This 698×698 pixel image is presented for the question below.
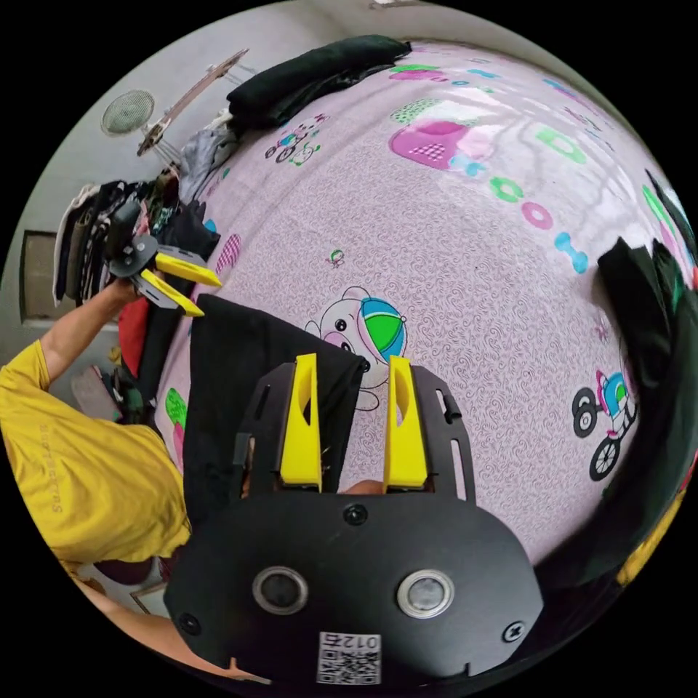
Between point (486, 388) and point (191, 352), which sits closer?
point (486, 388)

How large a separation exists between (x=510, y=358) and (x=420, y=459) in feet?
0.493

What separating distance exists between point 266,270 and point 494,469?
36.6cm

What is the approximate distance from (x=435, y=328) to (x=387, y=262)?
83mm

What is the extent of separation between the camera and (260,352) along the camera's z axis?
235 mm

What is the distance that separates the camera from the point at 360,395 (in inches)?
8.03

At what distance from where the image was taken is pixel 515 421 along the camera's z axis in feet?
0.475

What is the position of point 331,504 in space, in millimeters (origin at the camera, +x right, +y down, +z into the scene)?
(-5, 40, 46)

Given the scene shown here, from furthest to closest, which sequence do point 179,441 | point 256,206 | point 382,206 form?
point 179,441
point 256,206
point 382,206

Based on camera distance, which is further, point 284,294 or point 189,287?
point 189,287

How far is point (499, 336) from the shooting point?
0.154 m

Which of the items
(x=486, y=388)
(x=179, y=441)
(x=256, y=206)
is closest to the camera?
(x=486, y=388)

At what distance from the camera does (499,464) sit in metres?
0.147

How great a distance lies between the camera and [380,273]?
200mm

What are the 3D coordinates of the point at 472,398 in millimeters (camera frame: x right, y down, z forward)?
(110, 39, 162)

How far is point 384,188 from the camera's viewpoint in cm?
19.9

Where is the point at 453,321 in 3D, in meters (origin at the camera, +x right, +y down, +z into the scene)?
(0.095, -0.032, 0.172)

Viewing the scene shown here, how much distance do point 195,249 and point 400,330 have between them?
0.460 meters

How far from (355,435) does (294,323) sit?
14.5 centimetres

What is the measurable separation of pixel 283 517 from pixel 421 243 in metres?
0.230

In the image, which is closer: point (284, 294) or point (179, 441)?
point (284, 294)

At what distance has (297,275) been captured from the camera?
0.241 meters

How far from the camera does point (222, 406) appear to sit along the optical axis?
267 millimetres
